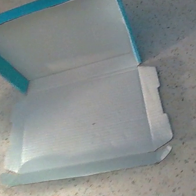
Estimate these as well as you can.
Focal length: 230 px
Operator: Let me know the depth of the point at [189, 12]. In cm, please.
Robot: 34.8 cm
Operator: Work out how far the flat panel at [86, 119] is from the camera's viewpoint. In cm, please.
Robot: 32.6 cm
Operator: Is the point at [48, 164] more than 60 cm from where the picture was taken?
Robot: no
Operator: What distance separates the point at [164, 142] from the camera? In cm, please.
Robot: 27.4 cm
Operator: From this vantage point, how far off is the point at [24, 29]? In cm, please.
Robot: 28.9 cm
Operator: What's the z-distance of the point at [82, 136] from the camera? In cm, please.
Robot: 31.7 cm
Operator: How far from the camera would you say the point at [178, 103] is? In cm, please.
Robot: 29.0 cm
